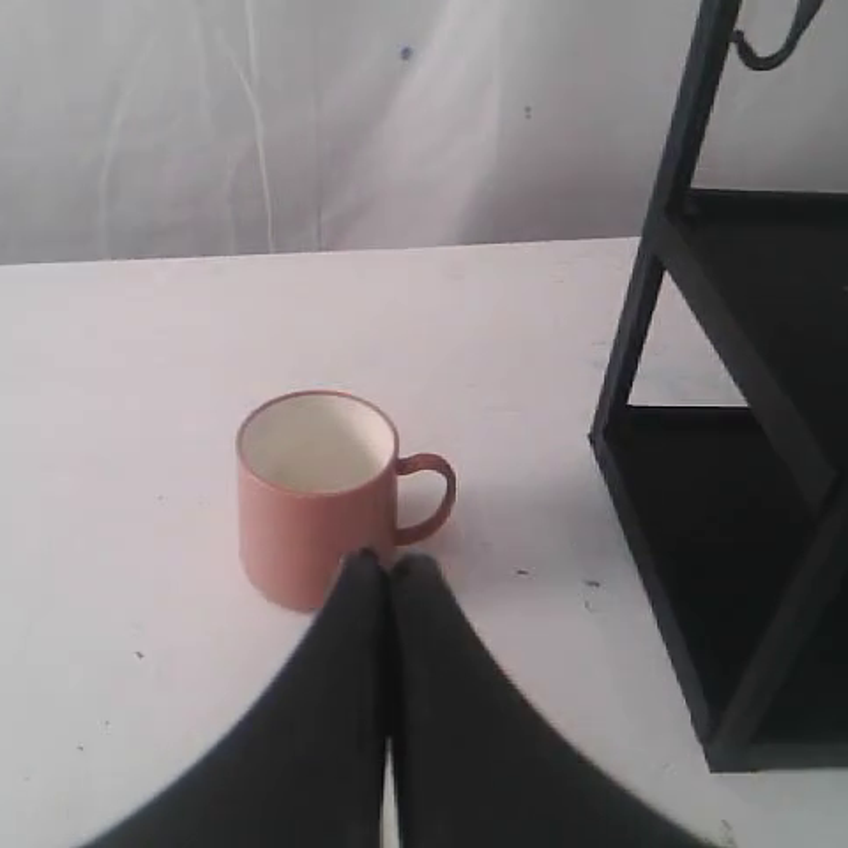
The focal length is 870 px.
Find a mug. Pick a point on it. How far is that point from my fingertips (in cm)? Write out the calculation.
Where the fingertips would meet: pixel (389, 616), depth ≈ 12.0 cm
Mug: pixel (318, 495), depth ≈ 40.1 cm
Ahead = object depth - fingertip depth = 40.1 - 12.0 = 28.1 cm
Right of the fingertips ≈ -2.9 cm
Down from the fingertips ≈ 1.9 cm
Total distance = √(ahead² + right² + down²) = √(28.1² + (-2.9)² + 1.9²) = 28.3 cm
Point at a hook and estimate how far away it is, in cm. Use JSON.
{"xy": [764, 60], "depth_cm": 35.4}
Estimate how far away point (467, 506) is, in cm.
52.9
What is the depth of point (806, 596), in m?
0.326
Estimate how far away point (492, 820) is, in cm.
6.2
